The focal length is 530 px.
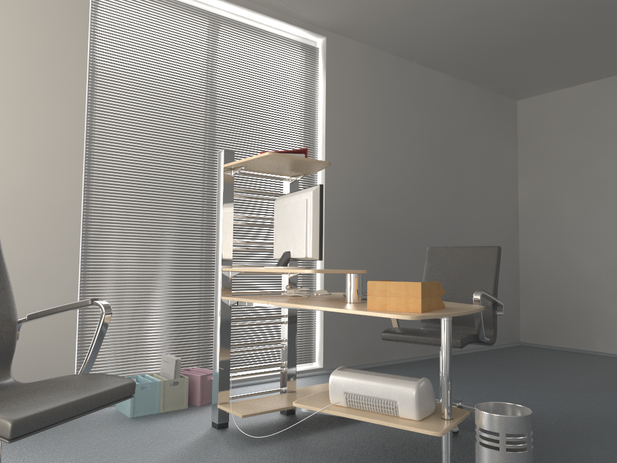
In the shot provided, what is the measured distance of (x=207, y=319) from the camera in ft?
13.0

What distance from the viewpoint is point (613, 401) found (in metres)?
3.70

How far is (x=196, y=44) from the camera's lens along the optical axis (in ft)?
13.2

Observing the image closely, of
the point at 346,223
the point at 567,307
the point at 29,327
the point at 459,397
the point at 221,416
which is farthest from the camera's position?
the point at 567,307

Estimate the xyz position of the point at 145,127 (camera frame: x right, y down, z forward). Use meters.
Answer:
(-1.14, -0.73, 3.73)

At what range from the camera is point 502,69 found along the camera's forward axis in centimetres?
559

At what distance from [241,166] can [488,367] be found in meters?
3.23

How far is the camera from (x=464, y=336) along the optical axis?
2.84m

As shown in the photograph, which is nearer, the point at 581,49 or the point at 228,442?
the point at 228,442

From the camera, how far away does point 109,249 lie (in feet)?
11.6

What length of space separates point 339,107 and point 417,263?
1740mm

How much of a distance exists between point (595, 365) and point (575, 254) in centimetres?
139

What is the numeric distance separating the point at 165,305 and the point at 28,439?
1.24 meters

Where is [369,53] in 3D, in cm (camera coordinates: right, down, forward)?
(57, -168, 505)

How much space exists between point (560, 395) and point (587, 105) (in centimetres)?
358

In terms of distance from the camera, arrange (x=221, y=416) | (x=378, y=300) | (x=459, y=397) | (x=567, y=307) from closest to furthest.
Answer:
(x=378, y=300)
(x=221, y=416)
(x=459, y=397)
(x=567, y=307)

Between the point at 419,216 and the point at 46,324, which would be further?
the point at 419,216

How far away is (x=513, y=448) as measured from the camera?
6.94 ft

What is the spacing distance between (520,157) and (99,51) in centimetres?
501

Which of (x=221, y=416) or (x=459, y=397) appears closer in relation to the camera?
(x=221, y=416)

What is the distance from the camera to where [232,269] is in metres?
2.89

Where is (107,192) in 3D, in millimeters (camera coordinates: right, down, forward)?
(-1333, -258, 3546)

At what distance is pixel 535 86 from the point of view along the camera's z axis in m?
6.11
